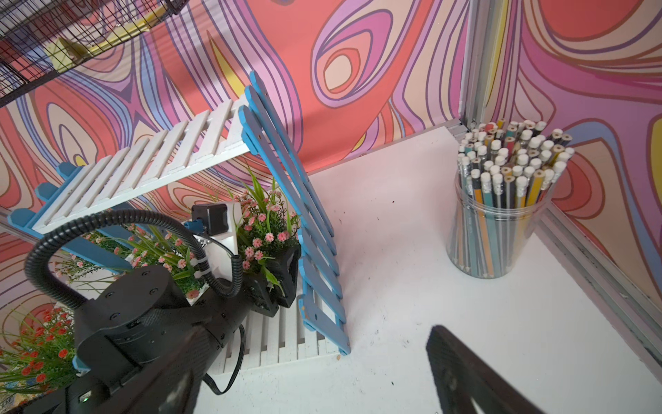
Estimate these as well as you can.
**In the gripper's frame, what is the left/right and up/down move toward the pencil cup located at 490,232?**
right by 18.6 centimeters; down by 4.8 centimeters

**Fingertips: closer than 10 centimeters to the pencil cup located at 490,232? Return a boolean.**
false

